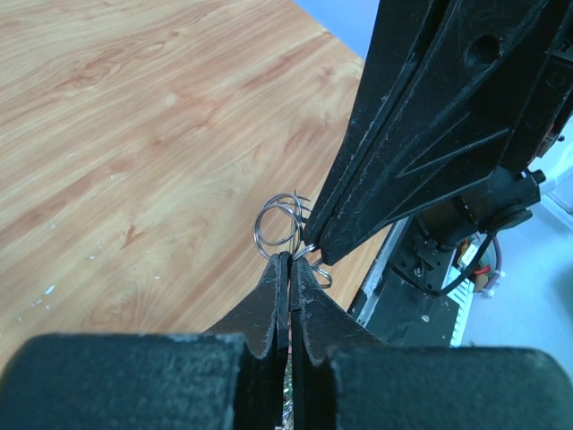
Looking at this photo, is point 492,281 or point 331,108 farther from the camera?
point 331,108

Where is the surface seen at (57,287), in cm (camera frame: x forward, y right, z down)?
(29.6, -17.5, 5.5)

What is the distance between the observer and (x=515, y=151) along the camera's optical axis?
145 millimetres

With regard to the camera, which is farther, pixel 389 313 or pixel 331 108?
pixel 331 108

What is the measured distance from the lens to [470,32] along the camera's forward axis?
104 mm

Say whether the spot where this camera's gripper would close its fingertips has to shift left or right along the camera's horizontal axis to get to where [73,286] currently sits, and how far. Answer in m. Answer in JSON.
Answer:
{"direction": "left", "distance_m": 0.166}

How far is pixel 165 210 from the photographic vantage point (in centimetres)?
36.6

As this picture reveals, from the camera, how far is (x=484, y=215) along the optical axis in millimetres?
401

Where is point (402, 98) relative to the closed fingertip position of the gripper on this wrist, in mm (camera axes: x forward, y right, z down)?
(-30, 35, -55)

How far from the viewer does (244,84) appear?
0.503m

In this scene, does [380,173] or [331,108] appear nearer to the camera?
[380,173]

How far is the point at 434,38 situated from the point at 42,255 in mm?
313

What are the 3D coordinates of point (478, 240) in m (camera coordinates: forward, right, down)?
(0.530, 0.267, 0.036)

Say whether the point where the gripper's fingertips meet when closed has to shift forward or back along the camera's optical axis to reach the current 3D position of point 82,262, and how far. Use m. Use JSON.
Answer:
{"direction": "forward", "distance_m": 0.163}

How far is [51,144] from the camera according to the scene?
0.352 m

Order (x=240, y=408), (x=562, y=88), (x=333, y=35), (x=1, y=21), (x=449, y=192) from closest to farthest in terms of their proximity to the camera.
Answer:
(x=240, y=408), (x=562, y=88), (x=449, y=192), (x=1, y=21), (x=333, y=35)

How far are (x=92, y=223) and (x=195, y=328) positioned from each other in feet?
0.411

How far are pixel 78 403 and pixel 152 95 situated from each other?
445 mm

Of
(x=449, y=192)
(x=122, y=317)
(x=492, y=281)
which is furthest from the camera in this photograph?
(x=492, y=281)

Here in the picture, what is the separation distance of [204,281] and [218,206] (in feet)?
0.270

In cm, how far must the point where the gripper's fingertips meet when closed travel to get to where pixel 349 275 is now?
28.2

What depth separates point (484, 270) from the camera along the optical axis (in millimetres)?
506

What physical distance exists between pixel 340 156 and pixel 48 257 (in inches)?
10.74

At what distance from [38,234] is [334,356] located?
0.338m

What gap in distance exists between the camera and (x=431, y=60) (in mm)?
111

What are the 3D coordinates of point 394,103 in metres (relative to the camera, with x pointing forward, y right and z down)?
(0.122, 0.034, -0.035)

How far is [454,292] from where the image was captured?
1.525 ft
